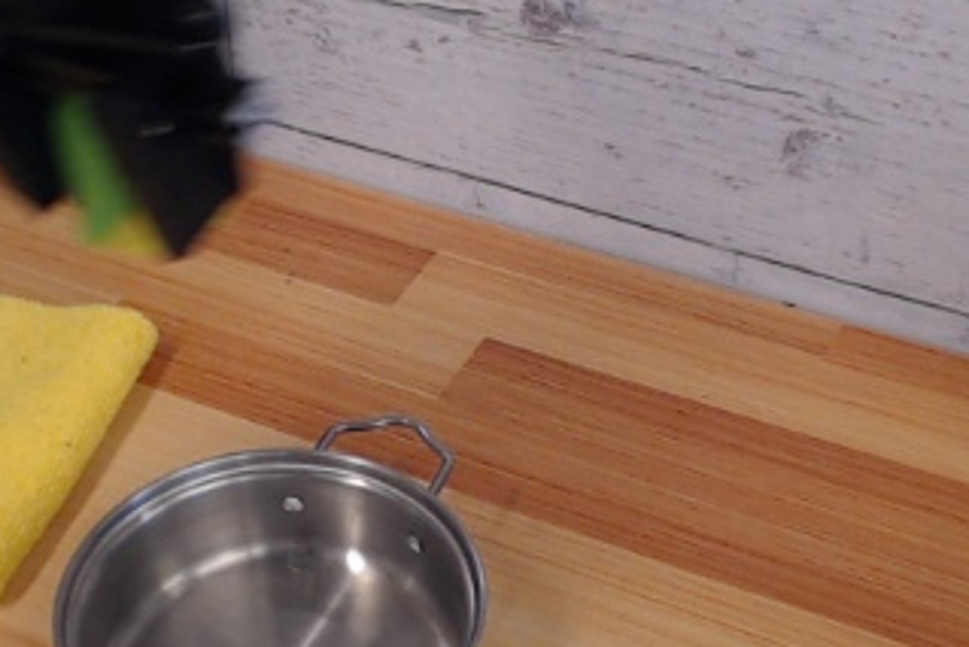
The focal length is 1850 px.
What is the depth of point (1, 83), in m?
0.416
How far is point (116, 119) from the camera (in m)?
0.381
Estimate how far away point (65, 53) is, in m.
0.394
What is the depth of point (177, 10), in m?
0.366
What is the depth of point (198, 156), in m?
0.412
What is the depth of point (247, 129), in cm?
38.1
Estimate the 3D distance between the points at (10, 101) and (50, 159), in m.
0.021
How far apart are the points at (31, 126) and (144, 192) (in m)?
0.046
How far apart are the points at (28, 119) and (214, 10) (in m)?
0.081
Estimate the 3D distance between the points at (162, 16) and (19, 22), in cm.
3.1
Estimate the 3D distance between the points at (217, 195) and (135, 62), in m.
0.051
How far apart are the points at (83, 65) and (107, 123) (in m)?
0.017
